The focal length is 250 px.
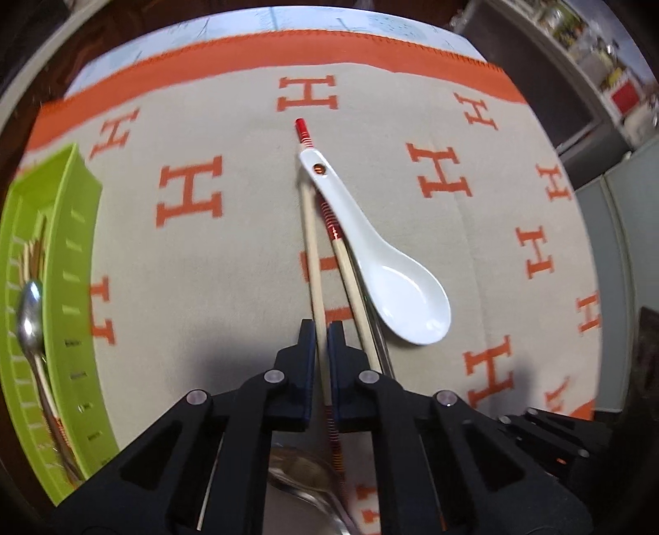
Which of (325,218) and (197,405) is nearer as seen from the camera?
(197,405)

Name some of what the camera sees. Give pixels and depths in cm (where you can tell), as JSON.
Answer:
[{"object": "steel spoon", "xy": [29, 317]}, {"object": "pale wooden chopstick", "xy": [310, 231], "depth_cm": 14.0}, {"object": "metal spoon", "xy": [305, 486]}, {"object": "white ceramic spoon", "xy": [396, 284], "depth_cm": 13.3}]

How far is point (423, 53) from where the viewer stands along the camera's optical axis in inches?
8.21

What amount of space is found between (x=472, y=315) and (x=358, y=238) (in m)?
0.093

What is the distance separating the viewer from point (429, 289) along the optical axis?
13.1cm

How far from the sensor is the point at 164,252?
0.130 metres

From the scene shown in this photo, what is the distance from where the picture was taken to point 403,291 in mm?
132

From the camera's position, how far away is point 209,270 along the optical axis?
13.1 cm

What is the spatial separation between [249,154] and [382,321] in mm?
130

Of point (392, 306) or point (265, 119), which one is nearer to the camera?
point (392, 306)

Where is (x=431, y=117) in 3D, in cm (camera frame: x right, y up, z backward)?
(9.3, 12.1, -17.8)

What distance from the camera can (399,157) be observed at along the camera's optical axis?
162 mm

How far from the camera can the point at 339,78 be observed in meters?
0.176

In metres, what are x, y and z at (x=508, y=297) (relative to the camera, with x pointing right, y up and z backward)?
(0.135, -0.028, -0.148)

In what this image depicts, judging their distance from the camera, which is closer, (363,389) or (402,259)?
(363,389)

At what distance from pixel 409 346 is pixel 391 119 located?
6.42 inches

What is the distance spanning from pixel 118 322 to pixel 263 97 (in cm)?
18.9

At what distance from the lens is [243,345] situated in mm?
124
